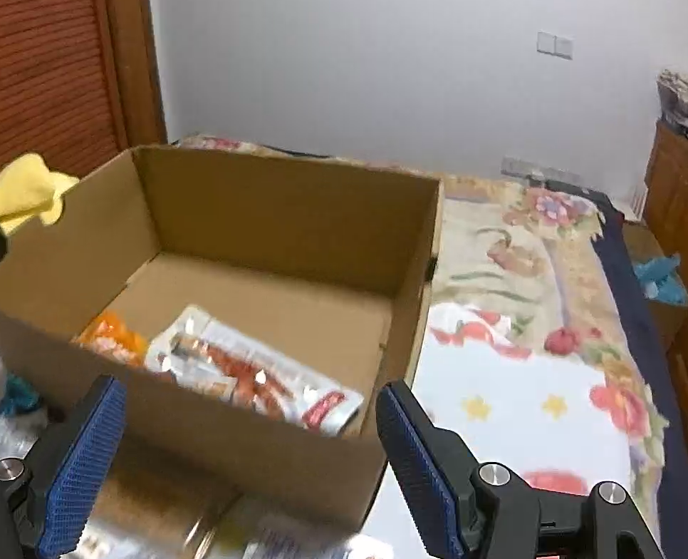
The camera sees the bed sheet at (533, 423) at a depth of 30.7 centimeters.
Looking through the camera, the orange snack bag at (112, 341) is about 32.2 centimeters away.
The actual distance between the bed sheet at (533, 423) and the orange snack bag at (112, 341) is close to 34.4 centimeters.
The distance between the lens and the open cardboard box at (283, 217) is 39.6 centimeters.
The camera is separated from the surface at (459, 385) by 33.6 centimeters.
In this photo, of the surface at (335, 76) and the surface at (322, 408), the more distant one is the surface at (335, 76).
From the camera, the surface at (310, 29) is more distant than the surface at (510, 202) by 56.1 centimeters.
